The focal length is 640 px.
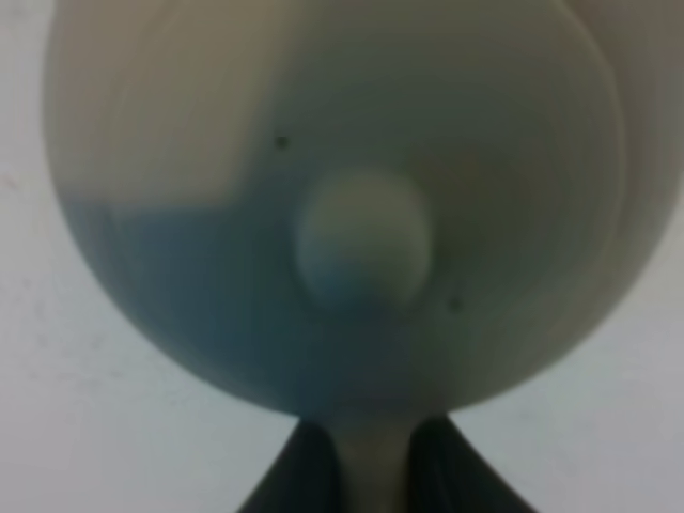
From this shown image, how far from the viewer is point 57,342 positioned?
0.622 feet

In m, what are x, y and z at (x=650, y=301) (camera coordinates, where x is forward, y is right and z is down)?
(0.168, 0.080, 0.011)

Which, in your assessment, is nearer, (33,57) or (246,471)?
(33,57)

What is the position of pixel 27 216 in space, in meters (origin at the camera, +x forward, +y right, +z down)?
(0.170, -0.082, -0.012)

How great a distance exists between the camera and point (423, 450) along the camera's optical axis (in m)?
0.094

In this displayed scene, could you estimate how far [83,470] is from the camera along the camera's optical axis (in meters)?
0.214

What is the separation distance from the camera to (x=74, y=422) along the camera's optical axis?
204 millimetres

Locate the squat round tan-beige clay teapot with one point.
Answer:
(321, 129)

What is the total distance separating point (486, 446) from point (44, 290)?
13.6 centimetres

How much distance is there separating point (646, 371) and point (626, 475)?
39 millimetres

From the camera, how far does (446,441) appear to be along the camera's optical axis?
95 mm

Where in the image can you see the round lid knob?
(364, 242)

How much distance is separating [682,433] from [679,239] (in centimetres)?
6.3

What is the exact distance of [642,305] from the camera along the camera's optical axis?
6.63 inches

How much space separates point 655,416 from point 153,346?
14.5 centimetres

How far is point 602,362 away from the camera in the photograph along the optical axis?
0.584ft

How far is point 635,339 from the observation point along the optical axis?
0.174 m

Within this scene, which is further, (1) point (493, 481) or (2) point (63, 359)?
(2) point (63, 359)
